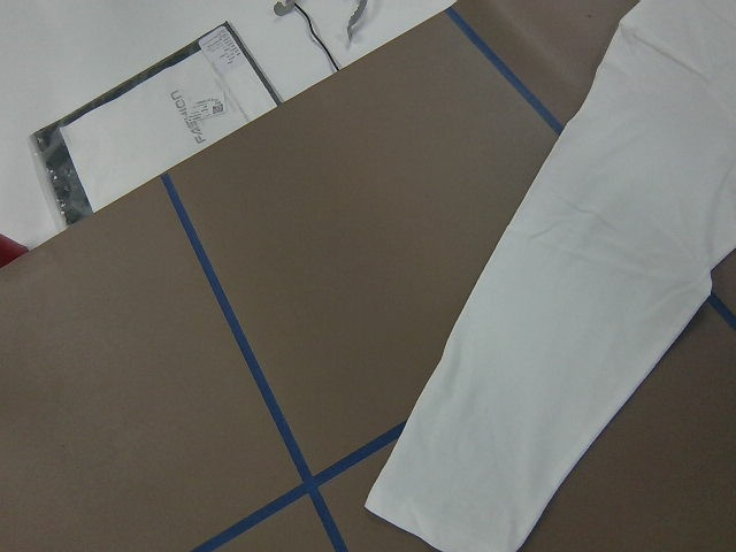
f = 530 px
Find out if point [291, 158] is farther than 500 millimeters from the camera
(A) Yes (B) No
A
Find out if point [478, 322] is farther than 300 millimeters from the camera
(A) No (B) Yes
B
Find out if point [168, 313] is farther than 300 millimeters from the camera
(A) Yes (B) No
A
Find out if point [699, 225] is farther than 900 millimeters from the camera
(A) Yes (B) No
B
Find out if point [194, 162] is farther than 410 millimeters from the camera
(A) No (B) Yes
B
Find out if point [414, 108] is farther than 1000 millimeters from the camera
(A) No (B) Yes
A
